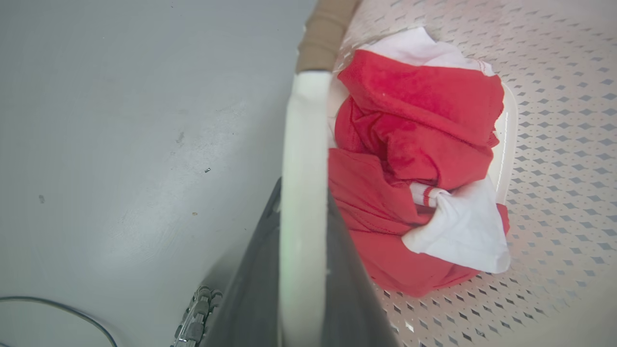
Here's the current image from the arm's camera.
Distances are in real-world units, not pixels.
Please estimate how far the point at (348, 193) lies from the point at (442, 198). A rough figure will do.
0.08 metres
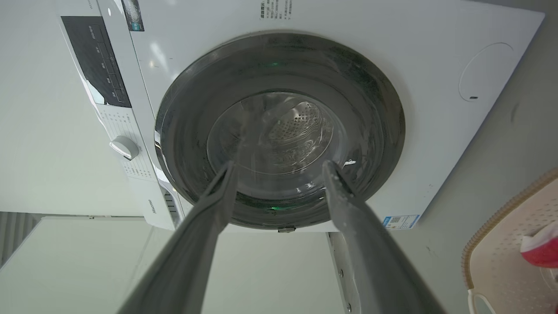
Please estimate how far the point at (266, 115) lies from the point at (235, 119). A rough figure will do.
0.07 metres
